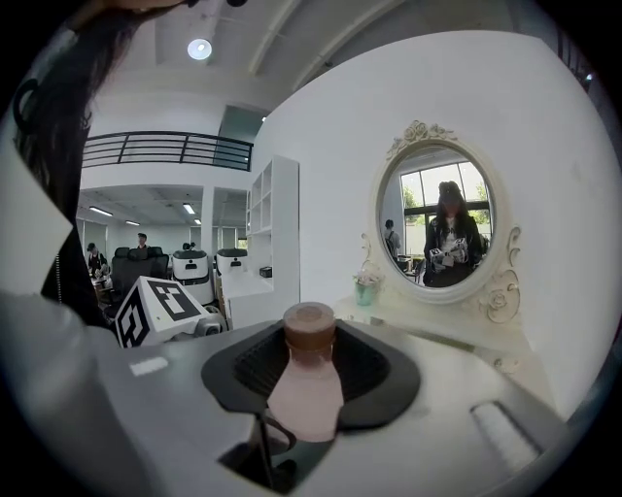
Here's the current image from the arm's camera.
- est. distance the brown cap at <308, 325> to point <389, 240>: 61 cm.
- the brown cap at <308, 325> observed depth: 9 cm.
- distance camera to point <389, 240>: 59 cm.
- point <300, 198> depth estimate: 123 cm.
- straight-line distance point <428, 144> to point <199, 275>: 270 cm.
